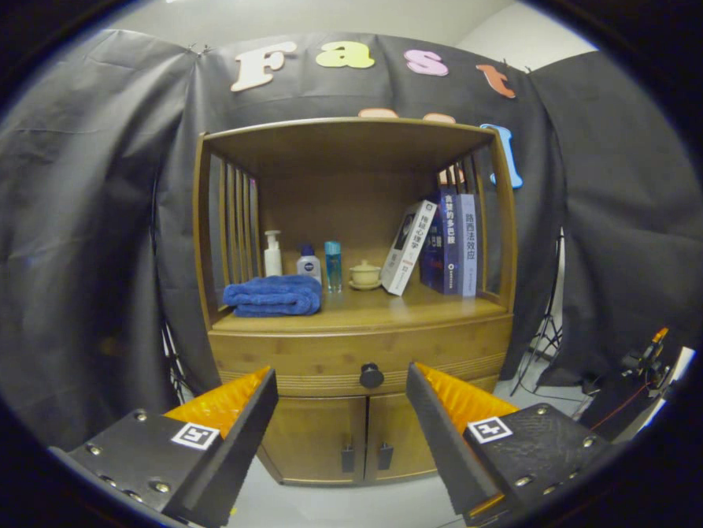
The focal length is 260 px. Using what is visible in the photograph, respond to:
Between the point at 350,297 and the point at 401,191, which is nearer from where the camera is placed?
the point at 350,297

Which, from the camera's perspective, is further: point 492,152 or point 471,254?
point 471,254

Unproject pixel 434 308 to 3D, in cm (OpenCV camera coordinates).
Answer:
(15.7, 9.6, 46.6)

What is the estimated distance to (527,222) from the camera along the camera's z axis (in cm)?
81.5

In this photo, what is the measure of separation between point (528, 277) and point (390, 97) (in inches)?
37.14

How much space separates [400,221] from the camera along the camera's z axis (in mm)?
740

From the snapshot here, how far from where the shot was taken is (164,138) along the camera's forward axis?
2.003ft

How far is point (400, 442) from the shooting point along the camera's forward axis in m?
0.417

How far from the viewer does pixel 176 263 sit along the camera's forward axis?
68.5 cm

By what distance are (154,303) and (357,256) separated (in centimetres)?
67.5

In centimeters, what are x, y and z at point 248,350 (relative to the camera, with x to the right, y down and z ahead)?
(-16.8, 16.1, 37.7)

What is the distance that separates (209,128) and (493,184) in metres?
1.040

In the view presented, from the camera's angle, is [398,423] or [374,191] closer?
[398,423]

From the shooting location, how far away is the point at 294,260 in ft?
2.408

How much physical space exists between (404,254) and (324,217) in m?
0.281

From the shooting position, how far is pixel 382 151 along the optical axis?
0.524 meters

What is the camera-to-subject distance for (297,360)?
384 millimetres
